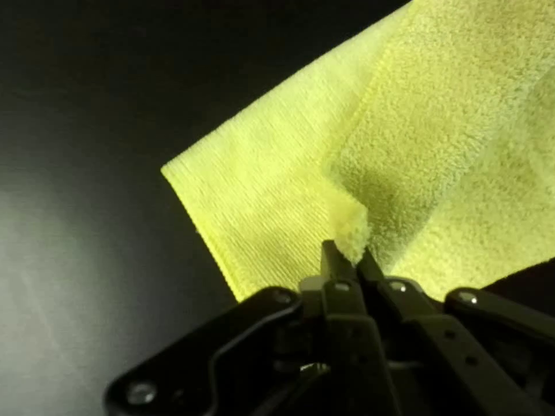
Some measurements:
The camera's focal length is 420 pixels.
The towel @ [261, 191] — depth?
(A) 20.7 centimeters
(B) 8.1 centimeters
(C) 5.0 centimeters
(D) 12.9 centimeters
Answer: (A)
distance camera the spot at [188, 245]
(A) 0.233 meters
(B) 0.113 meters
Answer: (A)
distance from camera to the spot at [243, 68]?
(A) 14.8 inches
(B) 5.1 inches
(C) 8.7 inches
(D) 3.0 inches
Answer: (C)
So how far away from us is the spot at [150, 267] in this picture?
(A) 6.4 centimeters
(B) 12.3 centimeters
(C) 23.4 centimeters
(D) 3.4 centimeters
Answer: (C)
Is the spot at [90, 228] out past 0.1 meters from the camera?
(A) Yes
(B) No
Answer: (A)
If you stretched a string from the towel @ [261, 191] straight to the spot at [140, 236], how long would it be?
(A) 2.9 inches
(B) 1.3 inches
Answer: (A)
